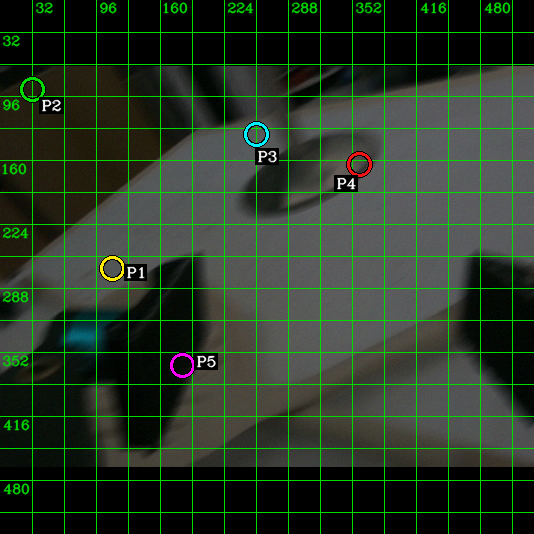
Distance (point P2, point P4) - 195.8 centimeters
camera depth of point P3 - 56.2 centimeters
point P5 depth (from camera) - 8.8 centimeters
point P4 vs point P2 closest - Point P4
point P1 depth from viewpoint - 42.5 centimeters
